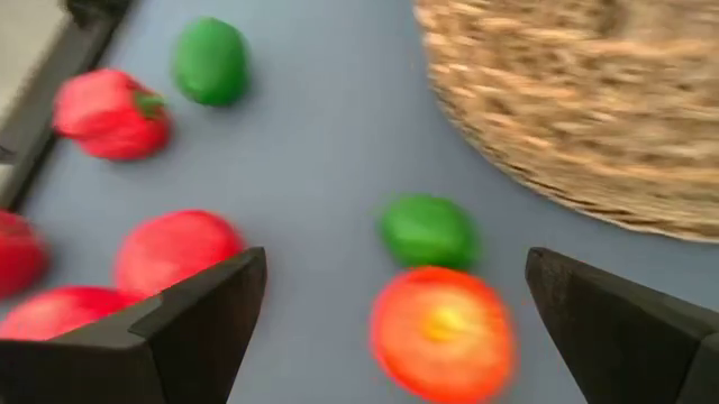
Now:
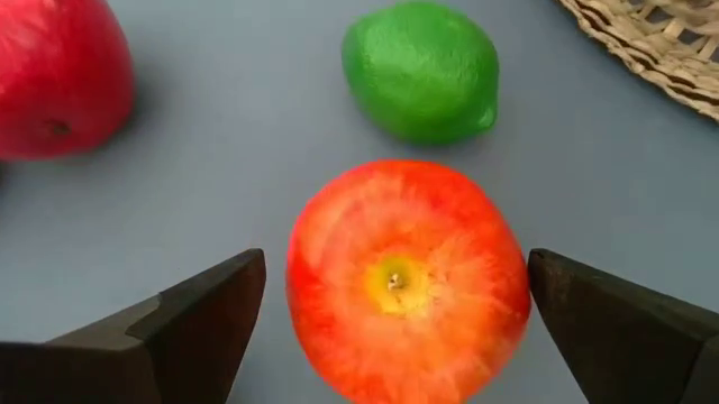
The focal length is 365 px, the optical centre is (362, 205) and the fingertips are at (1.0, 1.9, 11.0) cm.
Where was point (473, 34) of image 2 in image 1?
[455, 214]
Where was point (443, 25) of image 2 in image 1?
[435, 211]
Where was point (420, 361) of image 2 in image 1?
out of view
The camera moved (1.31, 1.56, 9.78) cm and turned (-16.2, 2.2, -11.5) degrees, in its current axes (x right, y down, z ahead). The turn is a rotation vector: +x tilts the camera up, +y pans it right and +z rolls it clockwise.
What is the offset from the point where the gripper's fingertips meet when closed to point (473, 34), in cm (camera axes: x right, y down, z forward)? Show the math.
In image 1: (455, 214)
Lens distortion: small
Corrected for the turn = (455, 214) rotated by (16.2, -2.2, 11.5) degrees = (449, 127)
Parallax in y = 127 - 34 = 93 px
Pixels from centre = 127 - 205 = -78 px
Depth = (focal length · move down - pixels from centre · move ahead) / parallax = (365 · 1.56 - (-78) · 9.78) / 93 = (569.4 - (-762.84)) / 93 = 1332.24 / 93 = 14.3 cm
Right of the camera = (x - centre x) · depth / focal length = (473 - 362) · 14.3 / 365 = 4.3 cm
Down from the camera = (y - centre y) · depth / focal length = (34 - 205) · 14.3 / 365 = -6.7 cm
From the fingertips = (right, down, depth) - fingertips = (4.3, -6.7, 14.3) - (1.0, 1.9, 11.0) = (3.3, -8.6, 3.3) cm
Between the fingers? no
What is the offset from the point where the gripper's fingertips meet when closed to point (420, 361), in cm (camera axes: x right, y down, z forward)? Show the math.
In image 1: out of view, so can't triangulate
Depth by eye ≈ 9.1 cm
Right of the camera = (x - centre x) · depth / focal length = (420 - 362) · 9.1 / 365 = 1.4 cm
Down from the camera = (y - centre y) · depth / focal length = (361 - 205) · 9.1 / 365 = 3.9 cm
From the fingertips = (right, down, depth) - fingertips = (1.4, 3.9, 9.1) - (1.0, 1.9, 11.0) = (0.4, 2.0, -1.9) cm
Between the fingers? maybe
